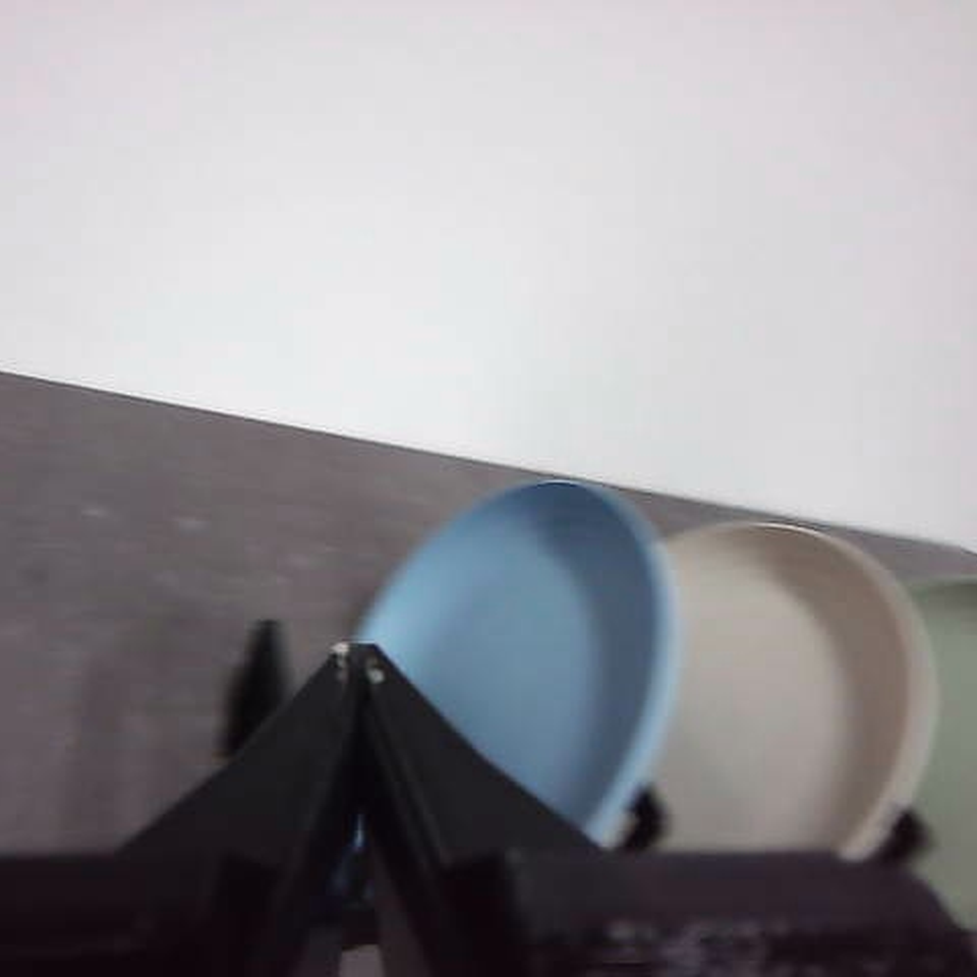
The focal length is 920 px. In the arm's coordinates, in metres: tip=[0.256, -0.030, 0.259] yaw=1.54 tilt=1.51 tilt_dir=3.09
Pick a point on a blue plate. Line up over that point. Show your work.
Blue plate: pixel (530, 619)
Going straight down, the gripper lands: below the picture
Gap right in the picture ≈ 0.126 m
Gap up in the picture ≈ 0.269 m
Picture right, in the arm's axes = (cos(yaw), sin(yaw)) = (cos(1.54), sin(1.54)) = (0.031, 1.000)
Picture up, in the arm's axes = (-sin(yaw), cos(yaw)) = (-1.000, 0.031)
Move = gap right * picture right + gap up * picture up = 0.126 * (0.031, 1.000) + 0.269 * (-1.000, 0.031) = (-0.265, 0.134) m
Goal = tip + move = (0.256, -0.030) + (-0.265, 0.134) = (-0.009, 0.104) m
Distance to move = sqrt((-0.265)^2 + 0.134^2) = 0.297 m
Lined up before the move (within 0.02 m)? 0.297 >= 0.02, so no
